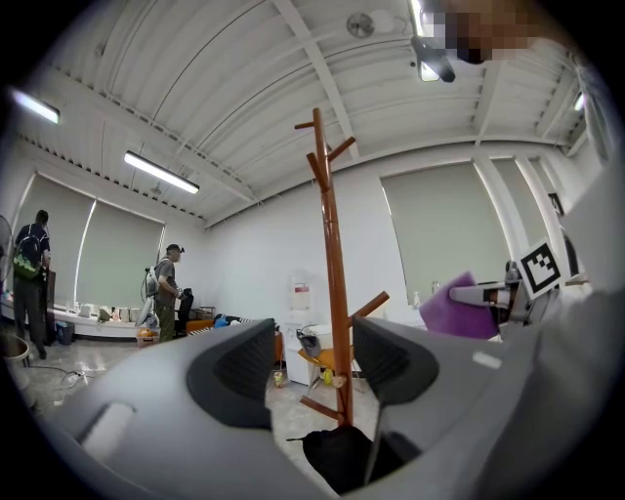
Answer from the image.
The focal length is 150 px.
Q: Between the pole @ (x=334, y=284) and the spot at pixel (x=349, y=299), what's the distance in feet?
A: around 4.9 ft
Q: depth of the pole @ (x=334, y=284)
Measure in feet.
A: around 0.9 ft
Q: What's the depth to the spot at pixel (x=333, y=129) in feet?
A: around 4.8 ft
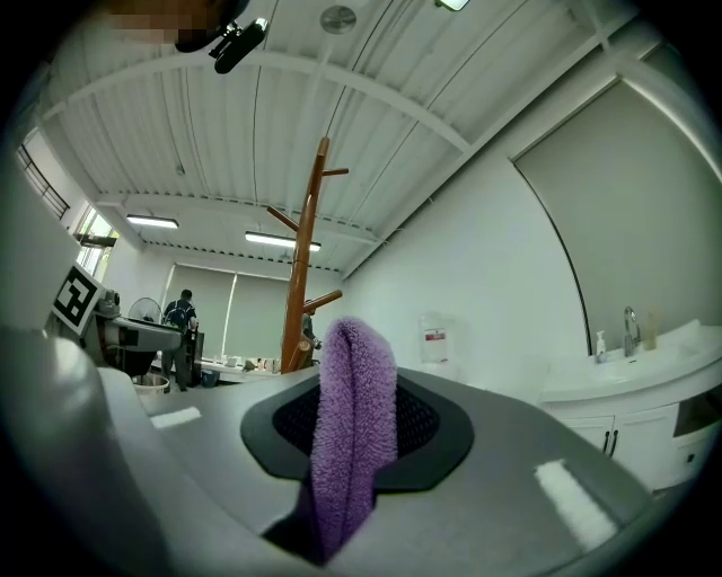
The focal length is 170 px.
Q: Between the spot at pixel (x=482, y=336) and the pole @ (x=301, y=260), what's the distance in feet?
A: around 4.9 ft
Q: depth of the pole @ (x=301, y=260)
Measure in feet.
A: around 1.0 ft
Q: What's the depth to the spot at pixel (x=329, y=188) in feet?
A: around 6.4 ft
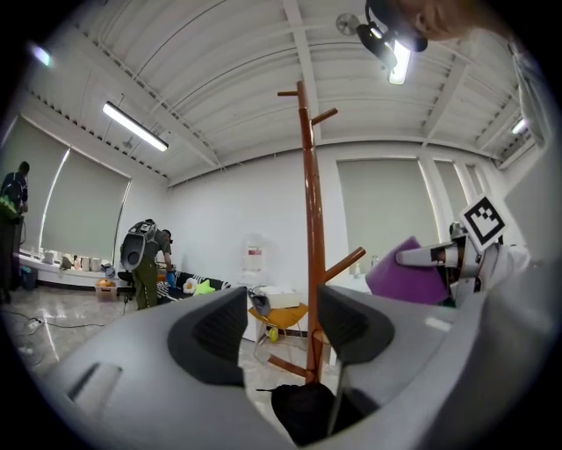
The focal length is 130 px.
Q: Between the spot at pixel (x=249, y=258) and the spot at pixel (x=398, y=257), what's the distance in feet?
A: around 5.1 ft
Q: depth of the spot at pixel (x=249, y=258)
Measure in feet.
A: around 5.1 ft
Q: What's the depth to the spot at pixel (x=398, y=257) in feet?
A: around 0.6 ft
